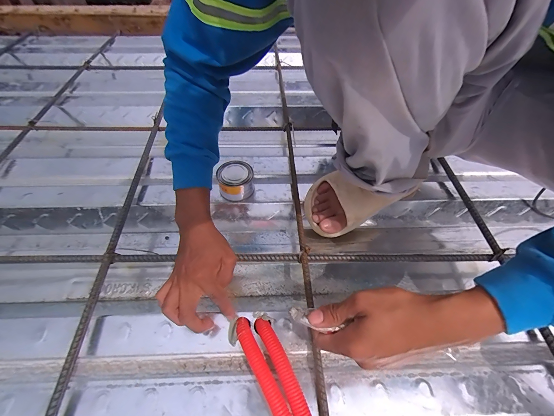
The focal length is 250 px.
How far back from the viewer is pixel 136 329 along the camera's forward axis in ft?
1.176

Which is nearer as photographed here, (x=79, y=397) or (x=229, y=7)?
(x=229, y=7)

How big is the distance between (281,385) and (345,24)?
0.377 meters

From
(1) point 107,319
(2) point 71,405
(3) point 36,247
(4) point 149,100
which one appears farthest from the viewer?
(4) point 149,100

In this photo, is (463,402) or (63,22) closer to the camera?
(463,402)

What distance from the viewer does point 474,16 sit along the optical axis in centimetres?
14.3

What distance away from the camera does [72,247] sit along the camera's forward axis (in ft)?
1.598

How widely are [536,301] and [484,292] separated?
3.4 centimetres

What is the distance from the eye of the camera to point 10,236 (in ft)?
1.636

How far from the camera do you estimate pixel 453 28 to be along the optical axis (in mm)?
146

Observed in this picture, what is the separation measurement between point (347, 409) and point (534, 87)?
433 mm

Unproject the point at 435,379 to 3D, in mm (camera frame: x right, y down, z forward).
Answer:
(207, 224, 330)

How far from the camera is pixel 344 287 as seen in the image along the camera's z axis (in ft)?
1.469

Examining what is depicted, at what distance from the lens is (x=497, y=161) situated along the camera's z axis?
387mm

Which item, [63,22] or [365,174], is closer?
[365,174]

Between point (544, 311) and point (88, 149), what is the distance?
2.887ft

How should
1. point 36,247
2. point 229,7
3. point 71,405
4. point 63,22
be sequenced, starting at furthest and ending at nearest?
1. point 63,22
2. point 36,247
3. point 71,405
4. point 229,7

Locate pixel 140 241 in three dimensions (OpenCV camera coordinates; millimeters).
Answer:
(-271, 67, 501)

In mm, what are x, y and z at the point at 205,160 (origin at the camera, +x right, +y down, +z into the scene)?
(-101, -68, 356)

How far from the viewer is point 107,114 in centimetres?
68.4

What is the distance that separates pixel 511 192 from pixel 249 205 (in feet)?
1.789

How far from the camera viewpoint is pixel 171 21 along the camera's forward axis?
0.984 ft

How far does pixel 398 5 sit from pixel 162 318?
42.3 cm
